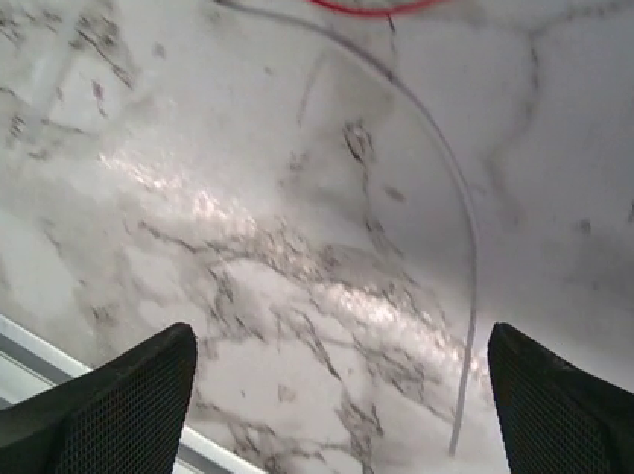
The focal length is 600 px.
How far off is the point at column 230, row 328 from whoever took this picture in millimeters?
approx. 214 mm
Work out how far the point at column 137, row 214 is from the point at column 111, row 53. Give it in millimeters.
approx. 54 mm
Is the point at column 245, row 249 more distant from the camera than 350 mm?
no
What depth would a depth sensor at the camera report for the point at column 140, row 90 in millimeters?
approx. 201 mm
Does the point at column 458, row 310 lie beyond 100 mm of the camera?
yes
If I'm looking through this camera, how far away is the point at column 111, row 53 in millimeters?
approx. 201 mm
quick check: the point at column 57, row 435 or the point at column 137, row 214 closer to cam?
the point at column 57, row 435
